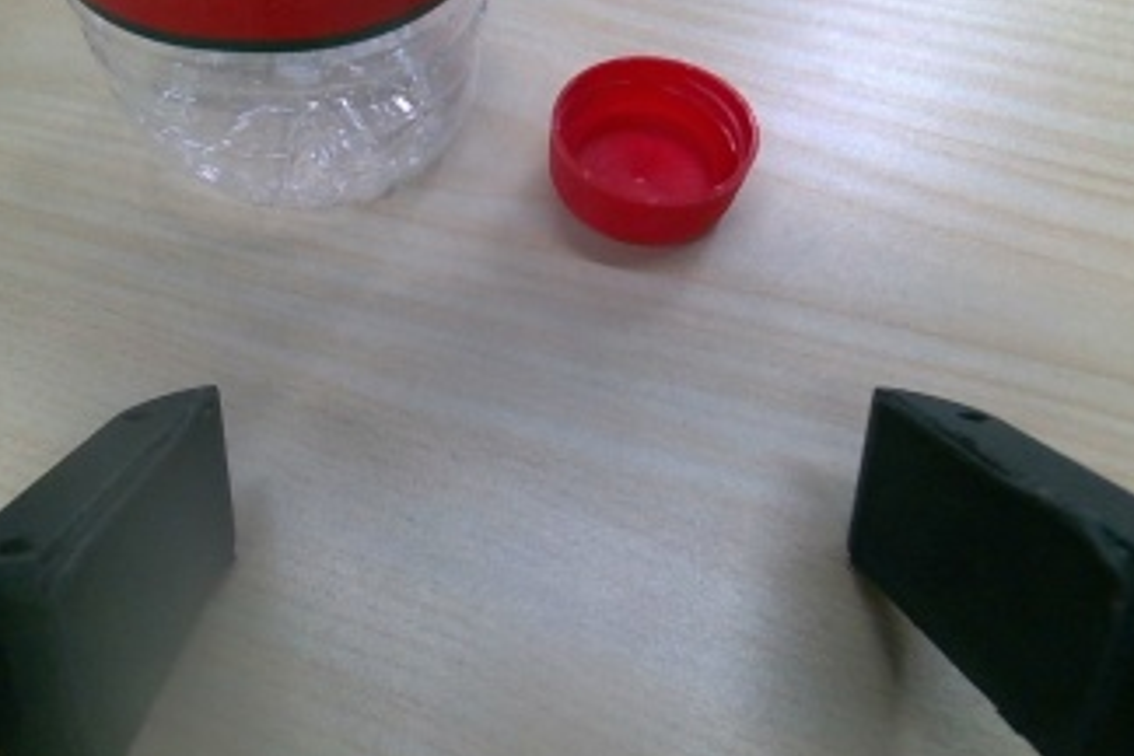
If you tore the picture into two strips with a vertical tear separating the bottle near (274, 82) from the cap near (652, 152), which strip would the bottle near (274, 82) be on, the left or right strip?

Left.

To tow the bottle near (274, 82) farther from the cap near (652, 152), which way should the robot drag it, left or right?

Left.

